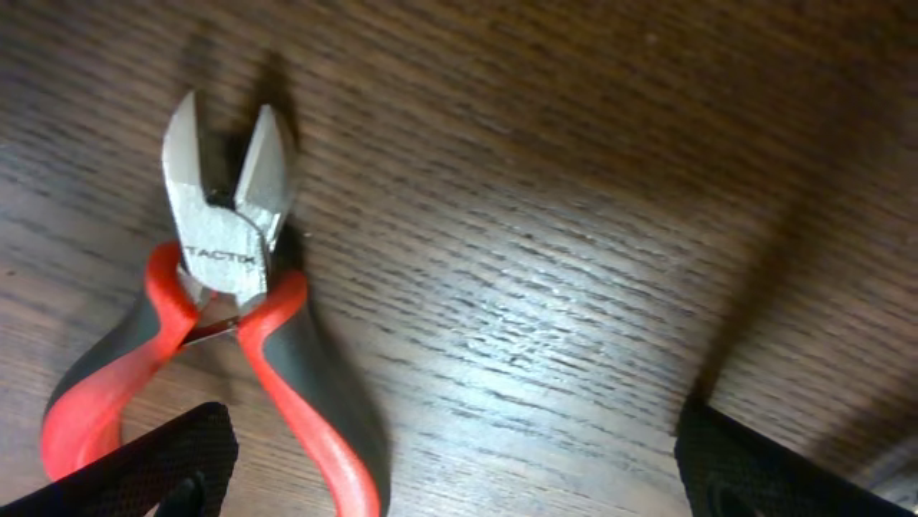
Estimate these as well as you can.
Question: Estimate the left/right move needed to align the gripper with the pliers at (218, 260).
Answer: Should be 0.035 meters to the left.

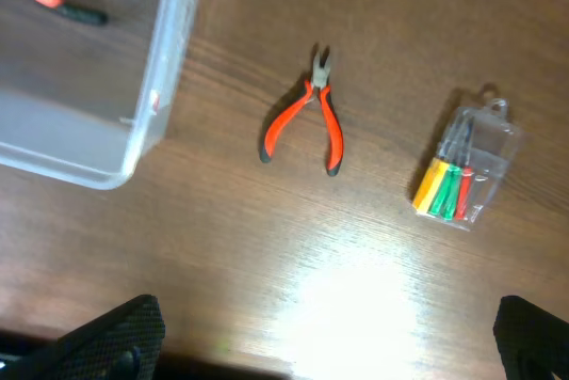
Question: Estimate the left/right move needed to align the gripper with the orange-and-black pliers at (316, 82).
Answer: Should be 0.010 meters to the left.

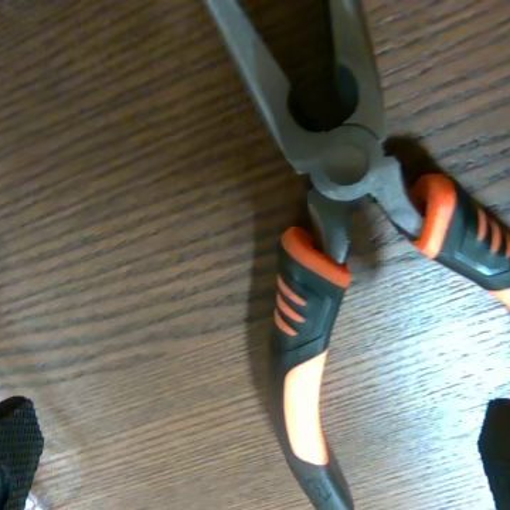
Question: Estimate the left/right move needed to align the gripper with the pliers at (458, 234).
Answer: Should be 0.044 meters to the right.

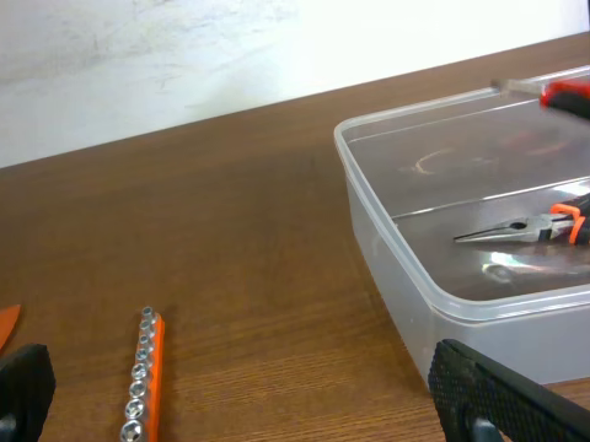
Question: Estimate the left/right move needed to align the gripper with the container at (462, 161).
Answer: Should be 0.174 meters to the right.

